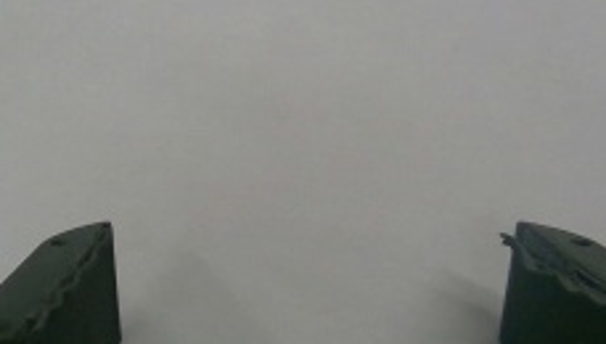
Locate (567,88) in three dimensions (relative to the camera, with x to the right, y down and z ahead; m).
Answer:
(0.062, -0.019, 0.141)

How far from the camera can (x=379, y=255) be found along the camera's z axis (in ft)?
0.369

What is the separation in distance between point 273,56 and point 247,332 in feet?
0.224

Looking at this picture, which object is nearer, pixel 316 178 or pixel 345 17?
pixel 316 178

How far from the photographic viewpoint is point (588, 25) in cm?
15.5

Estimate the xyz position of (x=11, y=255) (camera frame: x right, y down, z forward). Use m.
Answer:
(-0.057, 0.016, 0.107)

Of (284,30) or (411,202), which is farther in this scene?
(284,30)

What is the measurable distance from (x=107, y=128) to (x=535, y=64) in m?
0.102

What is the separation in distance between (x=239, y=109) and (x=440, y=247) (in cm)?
5.3

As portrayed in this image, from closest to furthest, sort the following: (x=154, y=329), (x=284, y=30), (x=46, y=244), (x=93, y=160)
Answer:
(x=46, y=244) → (x=154, y=329) → (x=93, y=160) → (x=284, y=30)

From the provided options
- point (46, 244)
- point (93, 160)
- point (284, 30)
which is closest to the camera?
point (46, 244)

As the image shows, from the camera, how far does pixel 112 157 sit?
0.400ft

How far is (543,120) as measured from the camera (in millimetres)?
136

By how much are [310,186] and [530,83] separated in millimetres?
61

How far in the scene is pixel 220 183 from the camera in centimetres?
12.0

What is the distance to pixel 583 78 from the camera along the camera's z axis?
14.4 centimetres

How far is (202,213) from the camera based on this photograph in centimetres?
11.5

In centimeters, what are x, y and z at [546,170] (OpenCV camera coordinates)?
(5.2, 0.0, 12.7)

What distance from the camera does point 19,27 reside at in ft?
0.469

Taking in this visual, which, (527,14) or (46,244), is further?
(527,14)

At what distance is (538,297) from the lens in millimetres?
82

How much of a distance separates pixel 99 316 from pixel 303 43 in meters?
0.087

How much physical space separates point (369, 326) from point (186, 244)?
0.038 meters
